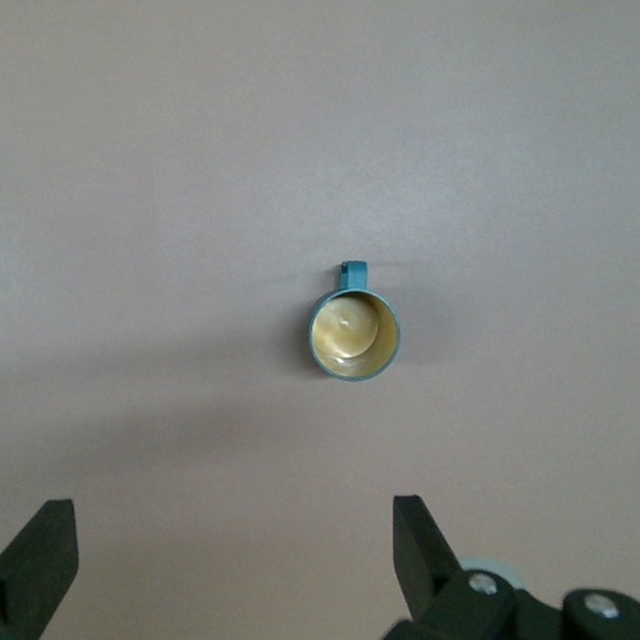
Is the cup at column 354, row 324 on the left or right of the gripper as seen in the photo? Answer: Going by the photo, right.
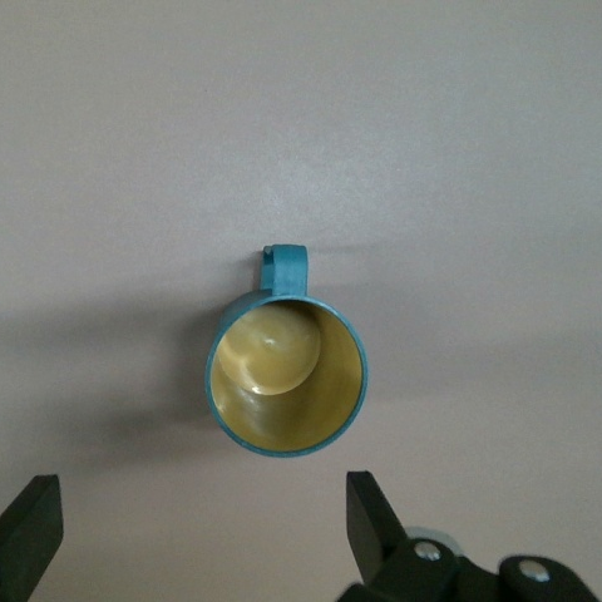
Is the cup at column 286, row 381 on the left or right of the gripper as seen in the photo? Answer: Going by the photo, right.
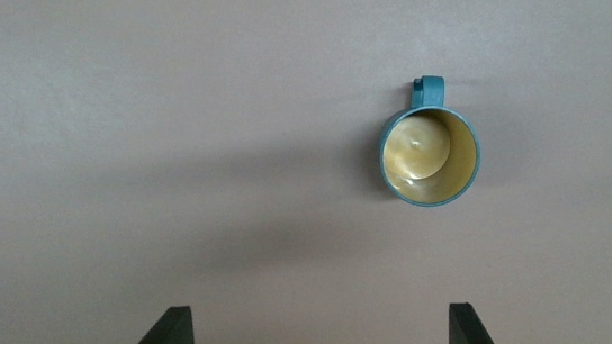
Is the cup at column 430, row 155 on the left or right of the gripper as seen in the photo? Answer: Going by the photo, right.
